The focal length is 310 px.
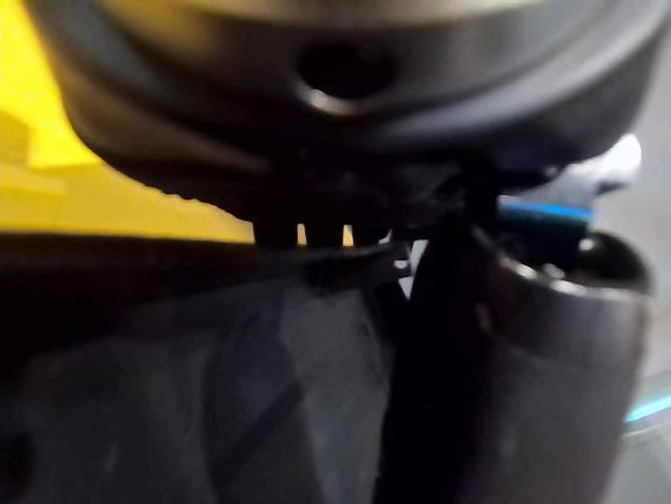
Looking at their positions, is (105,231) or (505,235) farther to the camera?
(105,231)

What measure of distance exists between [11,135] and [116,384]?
0.090 metres

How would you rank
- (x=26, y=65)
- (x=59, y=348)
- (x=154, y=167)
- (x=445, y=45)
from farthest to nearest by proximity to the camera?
1. (x=26, y=65)
2. (x=59, y=348)
3. (x=154, y=167)
4. (x=445, y=45)

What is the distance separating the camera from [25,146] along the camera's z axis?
0.340 ft

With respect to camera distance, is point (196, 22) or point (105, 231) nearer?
point (196, 22)

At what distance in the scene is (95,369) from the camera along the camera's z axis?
9.0 centimetres

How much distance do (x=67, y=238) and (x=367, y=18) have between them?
0.086 m

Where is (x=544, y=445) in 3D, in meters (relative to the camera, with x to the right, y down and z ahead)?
(0.029, 0.026, 0.047)

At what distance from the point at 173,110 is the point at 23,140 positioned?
102mm

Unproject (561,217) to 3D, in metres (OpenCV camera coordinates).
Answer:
(0.033, -0.008, 0.048)

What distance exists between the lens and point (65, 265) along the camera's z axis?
7.2 centimetres

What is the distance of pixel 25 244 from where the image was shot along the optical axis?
83 millimetres

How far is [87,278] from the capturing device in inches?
3.18

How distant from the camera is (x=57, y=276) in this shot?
7.3 centimetres

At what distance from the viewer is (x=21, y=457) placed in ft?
0.239

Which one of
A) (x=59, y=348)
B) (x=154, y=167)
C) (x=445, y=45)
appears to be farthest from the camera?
(x=59, y=348)

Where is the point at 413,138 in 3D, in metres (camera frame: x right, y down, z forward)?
(0.009, -0.019, 0.046)

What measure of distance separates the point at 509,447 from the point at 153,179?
0.080m

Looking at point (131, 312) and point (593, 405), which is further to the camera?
point (131, 312)

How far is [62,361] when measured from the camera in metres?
0.082

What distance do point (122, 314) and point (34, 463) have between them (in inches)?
1.89

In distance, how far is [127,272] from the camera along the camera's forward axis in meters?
0.088

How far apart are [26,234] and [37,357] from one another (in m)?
0.035
